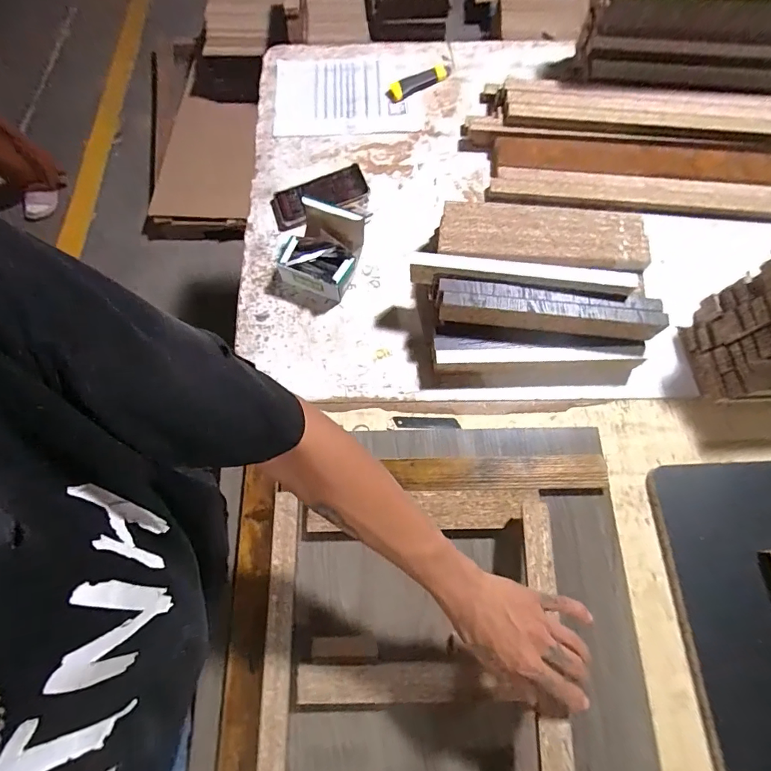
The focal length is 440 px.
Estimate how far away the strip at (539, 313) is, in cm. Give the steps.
Edge pixels: (437, 298), (668, 322)
True size parallel to the image plane ≈ 34.0 cm
Size in pixels = √((668 - 437)² + (322 - 298)²) = 232 px
Depth = focal length × true size / size in pixels = 440 × 34.0 / 232 = 64.5 cm
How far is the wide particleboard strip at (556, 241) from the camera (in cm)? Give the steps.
Edge pixels: (439, 225), (648, 244)
True size parallel to the image plane ≈ 32.4 cm
Size in pixels = √((648 - 439)² + (244 - 225)²) = 210 px
Depth = focal length × true size / size in pixels = 440 × 32.4 / 210 = 67.9 cm
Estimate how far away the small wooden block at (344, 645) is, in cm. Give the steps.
Edge pixels: (310, 649), (377, 646)
True size parallel to the image plane ≈ 8.3 cm
Size in pixels = √((377 - 310)² + (649 - 646)²) = 67 px
Depth = focal length × true size / size in pixels = 440 × 8.3 / 67 = 54.5 cm
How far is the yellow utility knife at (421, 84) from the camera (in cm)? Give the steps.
Edge pixels: (387, 97), (449, 66)
True size parallel to the image plane ≈ 14.1 cm
Size in pixels = √((449 - 387)² + (97 - 66)²) = 69 px
Depth = focal length × true size / size in pixels = 440 × 14.1 / 69 = 89.9 cm
